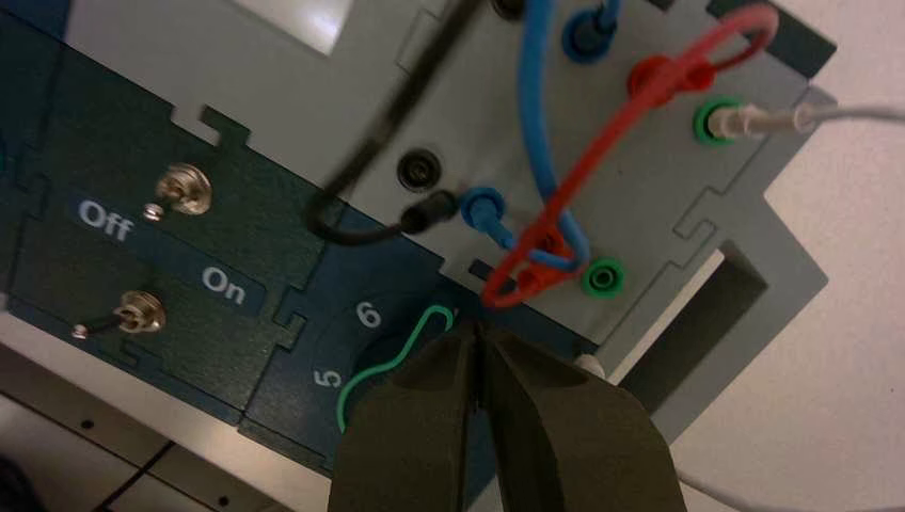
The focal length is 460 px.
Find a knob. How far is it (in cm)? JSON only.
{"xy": [184, 192], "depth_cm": 14.5}
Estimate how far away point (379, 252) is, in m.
0.15
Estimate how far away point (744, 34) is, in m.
0.12
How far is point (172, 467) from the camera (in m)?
0.42
